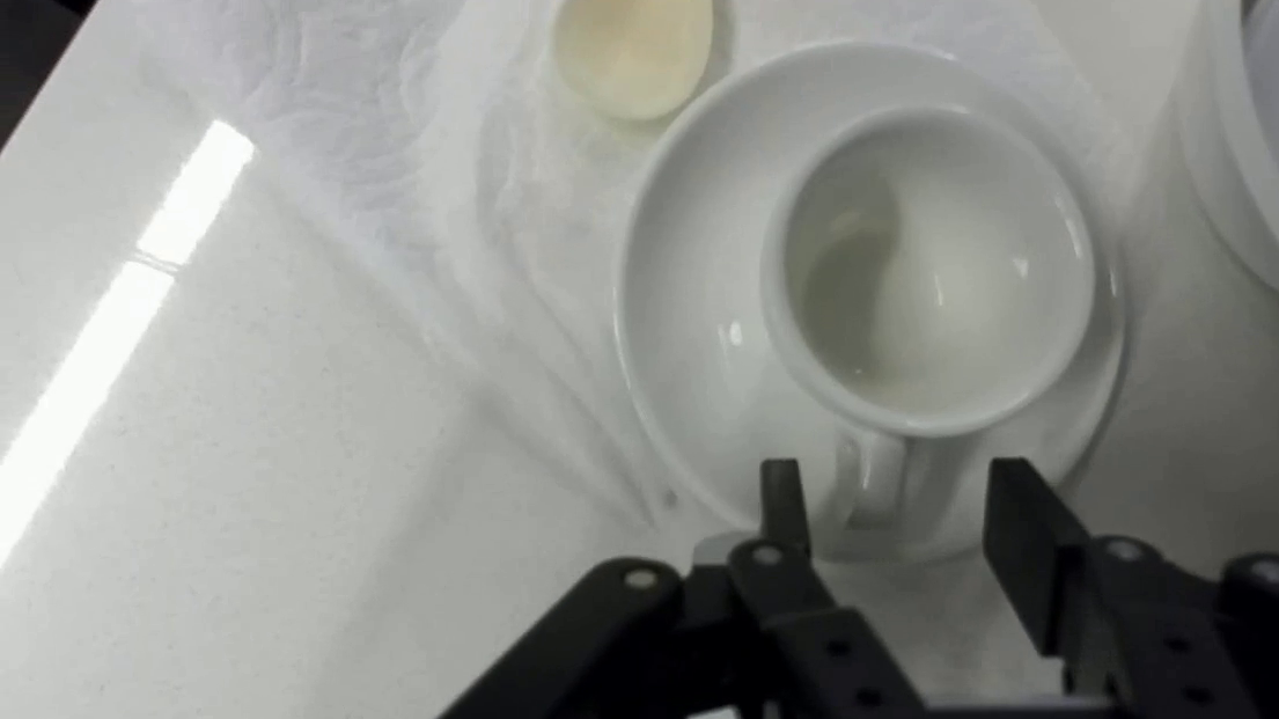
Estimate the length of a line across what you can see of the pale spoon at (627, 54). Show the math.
True size ≈ 3.7 cm
Opposite edges: (550, 54), (711, 54)
Size in the image = 711 - 550 = 161 px
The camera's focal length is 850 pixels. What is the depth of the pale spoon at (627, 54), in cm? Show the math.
Depth = focal length · true size / size in the image = 850 · 3.7 / 161 = 19.5 cm
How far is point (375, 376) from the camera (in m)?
0.196
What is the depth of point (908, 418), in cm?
16.0
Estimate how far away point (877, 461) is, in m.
0.166
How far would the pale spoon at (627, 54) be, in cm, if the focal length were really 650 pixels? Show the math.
Depth = focal length · true size / size in the image = 650 · 3.7 / 161 = 14.9 cm
